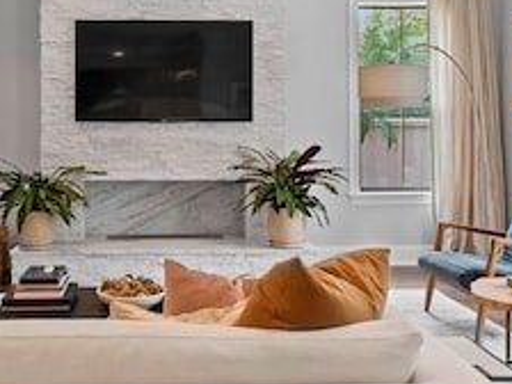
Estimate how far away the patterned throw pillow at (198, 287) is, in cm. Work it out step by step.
Opposite edges: (163, 287), (244, 287)
True size ~ 20.6 cm
Size in pixels = 244 - 163 = 81 px
Focal length ~ 730 px
Distance = focal length * true size / size in pixels = 730 * 20.6 / 81 = 185.7 cm
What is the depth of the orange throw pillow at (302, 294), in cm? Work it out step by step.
Opposite edges: (245, 301), (390, 282)
True size ~ 30.0 cm
Size in pixels = sqrt((390 - 245)**2 + (301 - 282)**2) = 146 px
Distance = focal length * true size / size in pixels = 730 * 30.0 / 146 = 150.0 cm
